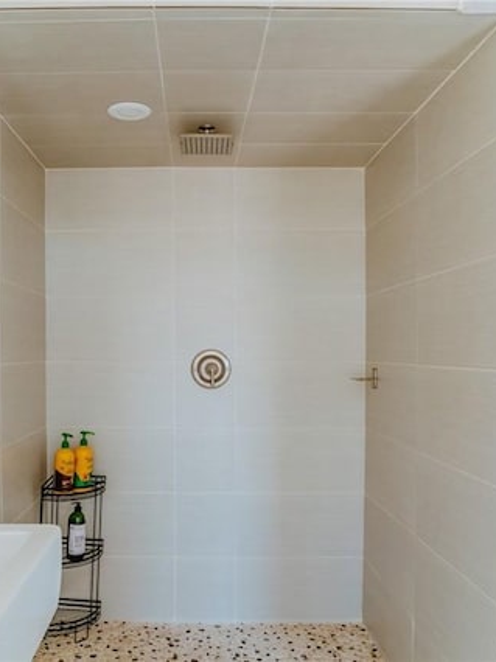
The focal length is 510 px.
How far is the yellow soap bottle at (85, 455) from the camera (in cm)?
211.0
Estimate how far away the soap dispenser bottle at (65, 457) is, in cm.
210.2
